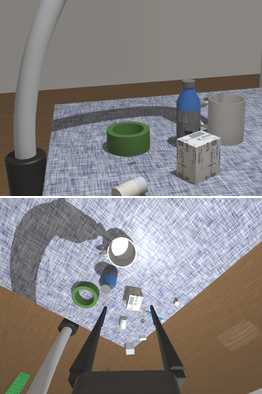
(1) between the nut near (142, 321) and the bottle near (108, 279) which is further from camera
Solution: The nut is farther.
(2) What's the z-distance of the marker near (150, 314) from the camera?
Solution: It's 62 cm away.
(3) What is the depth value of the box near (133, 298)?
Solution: The depth is 49 cm.
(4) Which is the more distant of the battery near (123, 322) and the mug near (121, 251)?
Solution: It would be the battery.
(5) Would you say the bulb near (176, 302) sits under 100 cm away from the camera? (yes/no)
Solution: yes
